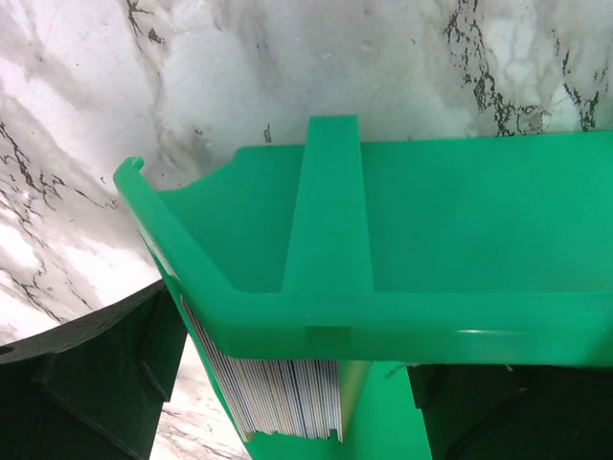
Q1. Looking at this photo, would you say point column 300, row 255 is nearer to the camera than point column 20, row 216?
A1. Yes.

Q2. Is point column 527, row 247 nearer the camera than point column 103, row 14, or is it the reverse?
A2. point column 527, row 247

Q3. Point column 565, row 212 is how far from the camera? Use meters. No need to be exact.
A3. 0.08

